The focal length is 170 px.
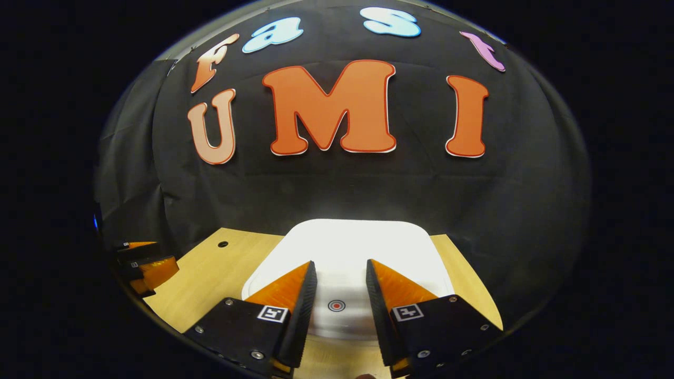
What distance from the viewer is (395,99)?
0.31 metres

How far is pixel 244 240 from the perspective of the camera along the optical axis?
0.58 m

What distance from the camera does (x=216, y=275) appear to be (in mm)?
375

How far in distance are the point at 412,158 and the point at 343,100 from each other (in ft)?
0.76

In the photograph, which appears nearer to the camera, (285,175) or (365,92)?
(365,92)

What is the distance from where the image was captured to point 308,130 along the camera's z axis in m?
0.38

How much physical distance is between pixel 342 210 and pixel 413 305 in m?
0.44

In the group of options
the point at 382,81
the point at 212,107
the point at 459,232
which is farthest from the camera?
the point at 459,232

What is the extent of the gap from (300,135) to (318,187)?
172mm

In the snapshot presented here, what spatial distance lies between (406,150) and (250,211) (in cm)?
57.1

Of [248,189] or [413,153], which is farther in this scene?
[248,189]

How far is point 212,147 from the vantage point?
0.44 m

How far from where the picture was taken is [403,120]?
1.111ft

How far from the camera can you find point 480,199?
1.321ft

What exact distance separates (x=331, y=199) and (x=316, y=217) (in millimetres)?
96

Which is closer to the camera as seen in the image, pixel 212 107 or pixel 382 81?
pixel 382 81

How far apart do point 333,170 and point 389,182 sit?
15.3cm

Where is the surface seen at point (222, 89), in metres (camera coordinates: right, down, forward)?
(-0.363, -0.375, 0.328)

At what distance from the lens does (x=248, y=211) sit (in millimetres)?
576

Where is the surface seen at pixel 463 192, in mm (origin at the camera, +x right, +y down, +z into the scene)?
(381, -4, 408)

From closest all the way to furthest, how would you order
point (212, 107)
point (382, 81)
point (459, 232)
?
point (382, 81), point (212, 107), point (459, 232)

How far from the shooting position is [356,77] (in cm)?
29.2

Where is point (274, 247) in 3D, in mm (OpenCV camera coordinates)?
(-234, 221, 552)
